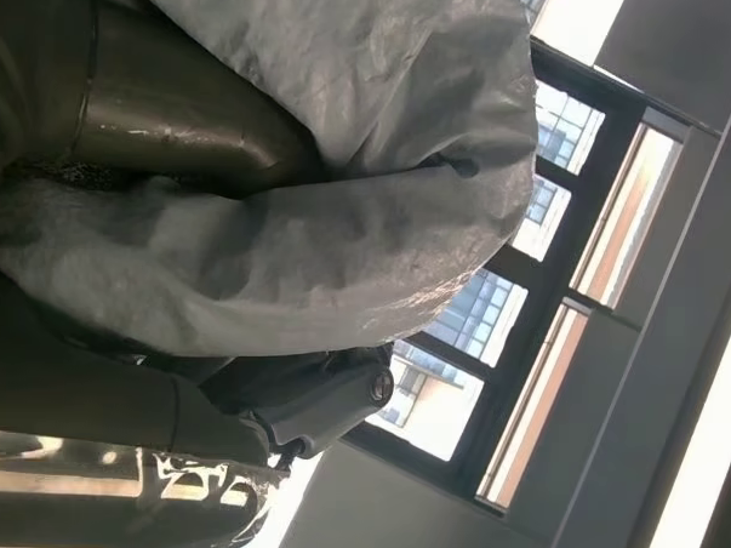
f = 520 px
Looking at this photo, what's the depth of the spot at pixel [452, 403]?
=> 2.70 m.
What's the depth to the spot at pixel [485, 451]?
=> 2.66 m.
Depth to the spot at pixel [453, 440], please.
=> 2.67 m.
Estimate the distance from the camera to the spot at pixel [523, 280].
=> 2.84 m.
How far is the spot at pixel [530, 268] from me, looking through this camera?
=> 2.84 m.
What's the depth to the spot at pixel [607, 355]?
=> 2.66 m.
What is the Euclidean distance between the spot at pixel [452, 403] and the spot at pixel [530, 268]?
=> 0.83 m.
